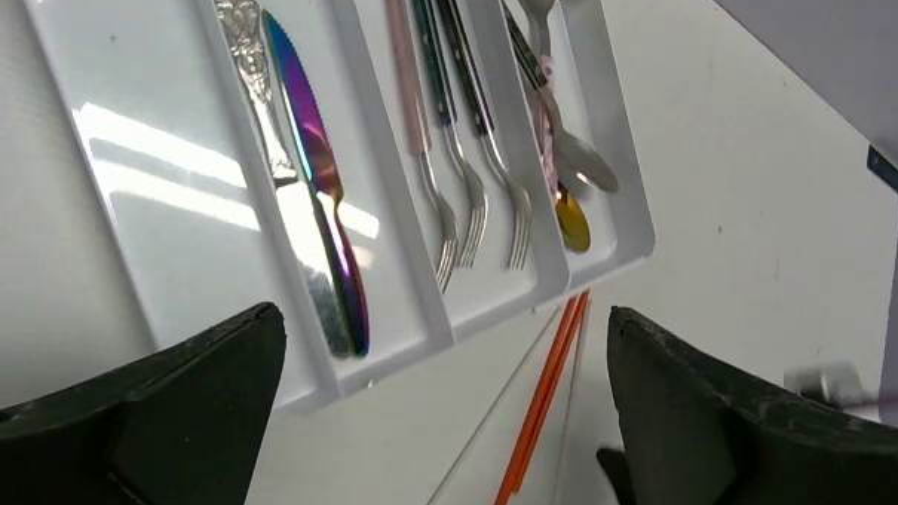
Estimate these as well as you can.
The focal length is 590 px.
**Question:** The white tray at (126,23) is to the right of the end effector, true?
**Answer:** no

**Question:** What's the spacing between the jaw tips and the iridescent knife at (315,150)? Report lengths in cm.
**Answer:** 23.9 centimeters

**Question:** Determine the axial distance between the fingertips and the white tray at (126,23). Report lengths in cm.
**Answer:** 20.6 centimeters

